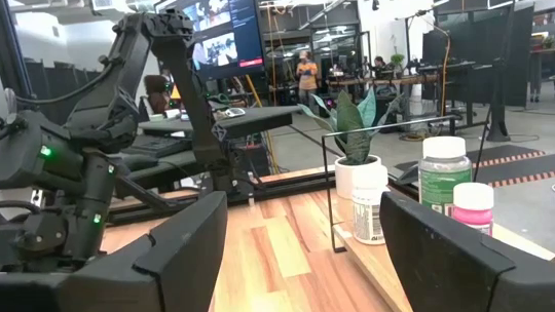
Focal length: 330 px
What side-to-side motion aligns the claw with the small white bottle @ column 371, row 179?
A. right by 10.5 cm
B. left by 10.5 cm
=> A
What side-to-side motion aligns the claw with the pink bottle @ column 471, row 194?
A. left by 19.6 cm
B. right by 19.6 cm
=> B
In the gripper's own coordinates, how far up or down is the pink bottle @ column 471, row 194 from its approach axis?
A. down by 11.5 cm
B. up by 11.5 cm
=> A
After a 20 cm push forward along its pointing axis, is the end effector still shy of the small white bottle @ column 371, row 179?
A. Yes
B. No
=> A
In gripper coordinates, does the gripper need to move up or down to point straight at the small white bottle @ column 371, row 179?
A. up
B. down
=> B
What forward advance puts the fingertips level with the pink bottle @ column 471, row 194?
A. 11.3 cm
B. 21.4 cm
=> B
